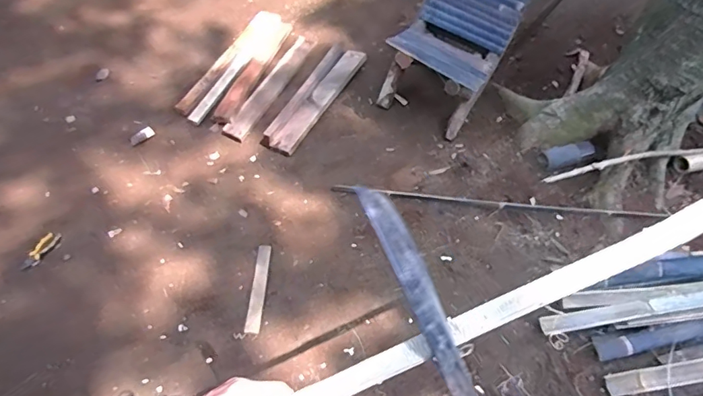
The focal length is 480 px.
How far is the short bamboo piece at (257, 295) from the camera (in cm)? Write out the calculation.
Edges: (266, 245), (251, 334)
True span ~ 31.5 cm
Span in pixels = sqrt((266 - 251)**2 + (334 - 245)**2) = 90 px
Distance from the camera = focal length * true span / span in pixels = 480 * 31.5 / 90 = 168.0 cm
